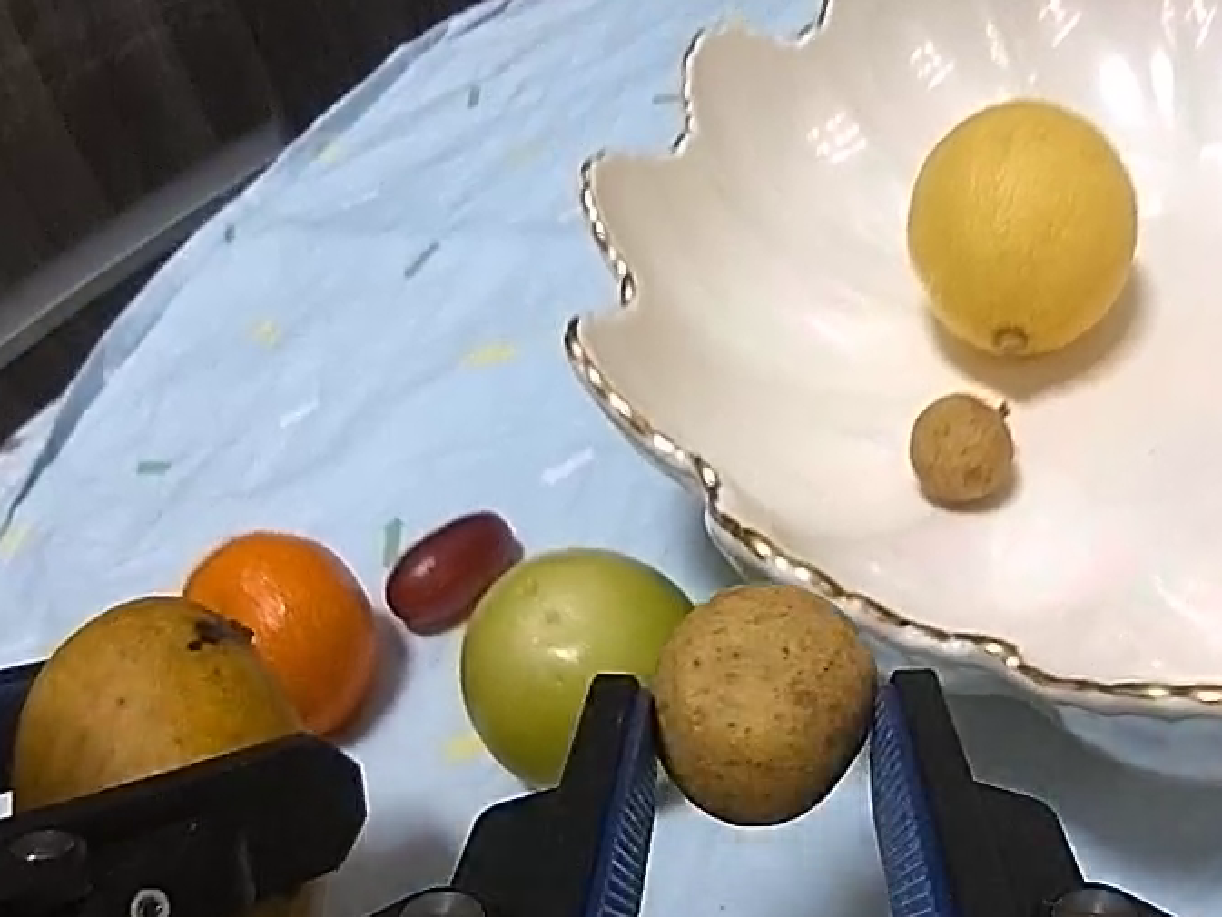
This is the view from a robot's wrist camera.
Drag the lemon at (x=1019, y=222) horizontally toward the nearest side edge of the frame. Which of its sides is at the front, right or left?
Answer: right
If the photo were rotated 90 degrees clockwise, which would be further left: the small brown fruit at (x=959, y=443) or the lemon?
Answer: the small brown fruit
